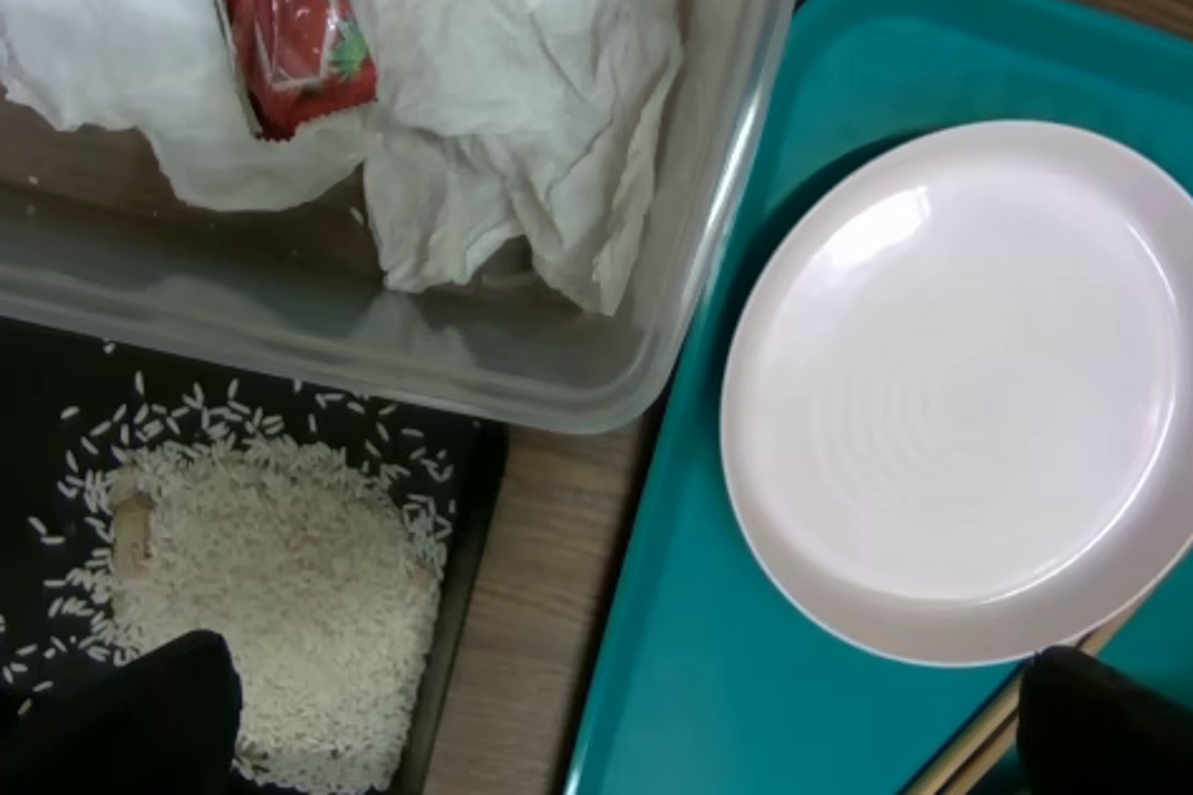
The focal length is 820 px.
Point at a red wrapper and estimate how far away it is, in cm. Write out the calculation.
Location: (303, 54)
Edges: (229, 39), (347, 1)
Size in the image = sqrt((347 - 229)^2 + (39 - 1)^2) = 124 px
Real size: about 3.3 cm
Distance from the camera = focal length * real size / size in the image = 820 * 3.3 / 124 = 21.8 cm
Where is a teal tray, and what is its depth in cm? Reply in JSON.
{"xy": [762, 730], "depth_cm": 31.3}
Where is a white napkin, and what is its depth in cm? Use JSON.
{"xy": [520, 31], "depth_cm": 22.7}
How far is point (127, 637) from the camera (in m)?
0.28
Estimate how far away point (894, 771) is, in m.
0.32
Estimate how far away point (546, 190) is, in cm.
23.1
